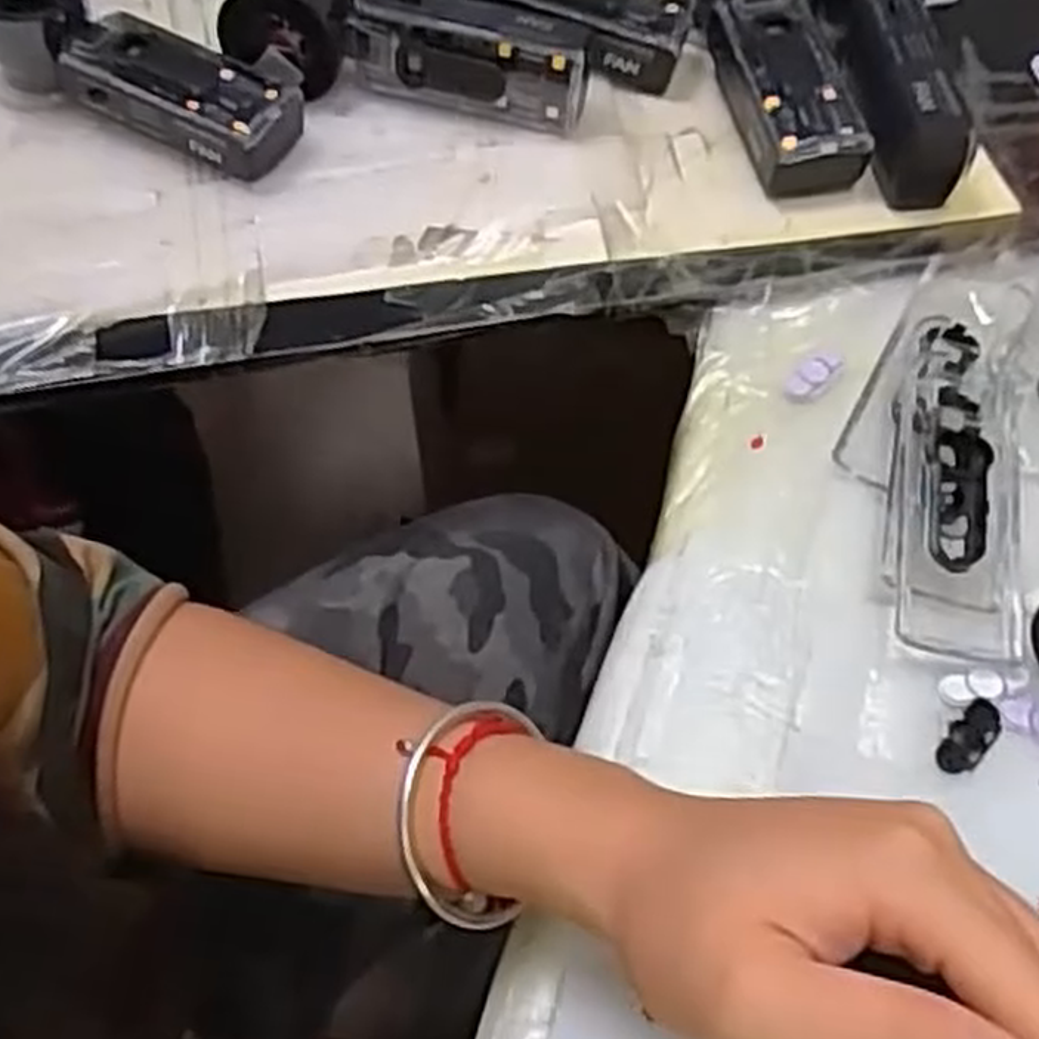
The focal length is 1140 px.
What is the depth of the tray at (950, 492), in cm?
42.0
